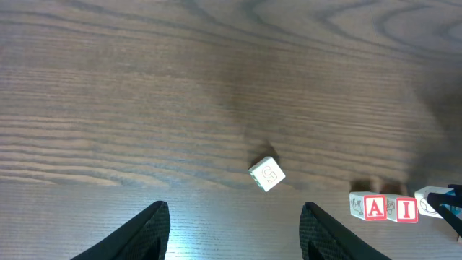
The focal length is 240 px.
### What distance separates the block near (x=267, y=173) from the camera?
Maybe 27.9 centimetres.

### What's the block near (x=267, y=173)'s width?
Around 3.2 centimetres, I'd say.

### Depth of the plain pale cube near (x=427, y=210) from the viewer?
Its depth is about 29.8 centimetres.

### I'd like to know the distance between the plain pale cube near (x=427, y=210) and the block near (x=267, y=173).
Just about 21.6 centimetres.

